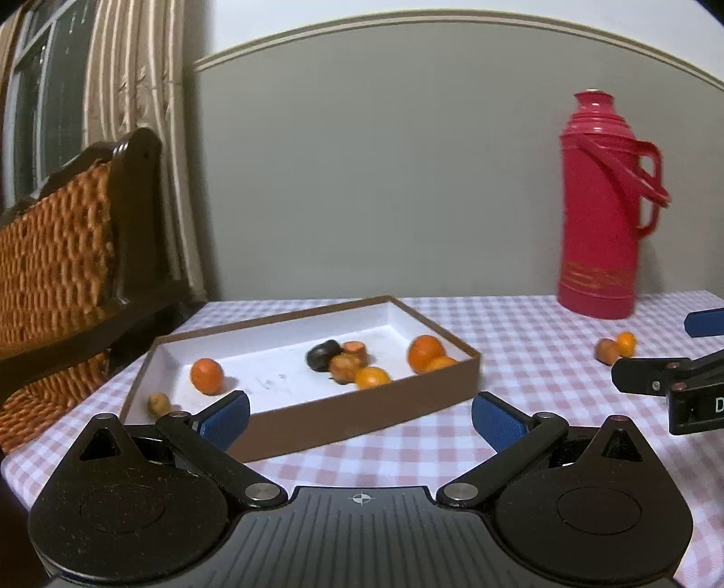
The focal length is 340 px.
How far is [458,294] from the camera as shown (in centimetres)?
62.8

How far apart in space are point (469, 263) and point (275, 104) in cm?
49.0

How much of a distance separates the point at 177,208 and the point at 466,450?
680mm

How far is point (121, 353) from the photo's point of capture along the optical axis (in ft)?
1.64

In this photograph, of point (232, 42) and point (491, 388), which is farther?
point (232, 42)

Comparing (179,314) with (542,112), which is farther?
(179,314)

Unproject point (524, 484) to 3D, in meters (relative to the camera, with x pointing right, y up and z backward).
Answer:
(0.034, -0.037, -0.059)

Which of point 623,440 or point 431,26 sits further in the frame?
point 431,26

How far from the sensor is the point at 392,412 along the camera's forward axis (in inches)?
10.93

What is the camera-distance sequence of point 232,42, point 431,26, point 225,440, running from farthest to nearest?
point 232,42
point 431,26
point 225,440

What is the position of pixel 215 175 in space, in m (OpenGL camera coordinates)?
(-0.311, 0.290, -0.630)

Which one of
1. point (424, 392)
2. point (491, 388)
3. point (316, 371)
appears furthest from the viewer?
point (316, 371)

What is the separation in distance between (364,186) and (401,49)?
28.5cm

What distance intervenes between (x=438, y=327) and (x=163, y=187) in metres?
0.61

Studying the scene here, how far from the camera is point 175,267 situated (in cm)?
64.4

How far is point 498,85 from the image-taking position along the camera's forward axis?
47.8cm

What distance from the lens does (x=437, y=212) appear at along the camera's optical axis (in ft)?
1.91

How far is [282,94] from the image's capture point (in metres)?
0.55

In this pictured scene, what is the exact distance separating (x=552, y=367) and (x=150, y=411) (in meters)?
0.44

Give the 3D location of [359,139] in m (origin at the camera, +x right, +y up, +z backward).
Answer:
(-0.005, 0.314, -0.562)

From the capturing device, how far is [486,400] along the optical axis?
5.02 inches

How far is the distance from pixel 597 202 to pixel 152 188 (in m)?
0.81

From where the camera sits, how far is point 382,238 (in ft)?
2.03
